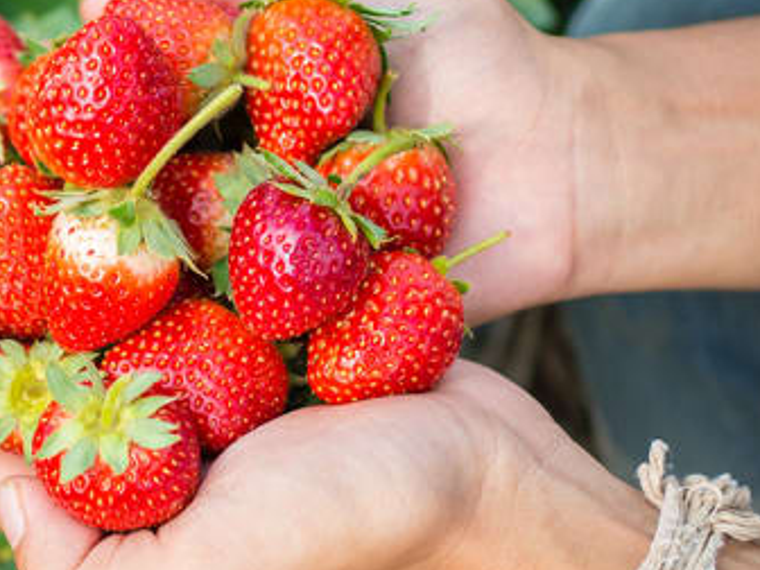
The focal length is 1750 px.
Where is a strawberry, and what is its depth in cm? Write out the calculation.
Position in the image: (392, 331)
Opposite edges: (320, 399), (505, 234)
Size in pixels = √((505 - 320)² + (399 - 234)²) = 248 px
Real size ≈ 5.5 cm
Depth = focal length × real size / size in pixels = 1750 × 5.5 / 248 = 38.8 cm
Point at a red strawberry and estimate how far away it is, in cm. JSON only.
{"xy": [311, 64], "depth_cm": 40.2}
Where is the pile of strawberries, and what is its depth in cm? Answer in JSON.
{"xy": [161, 236], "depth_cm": 39.1}
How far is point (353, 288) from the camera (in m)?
0.390
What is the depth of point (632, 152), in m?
0.452
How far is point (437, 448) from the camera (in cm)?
37.2
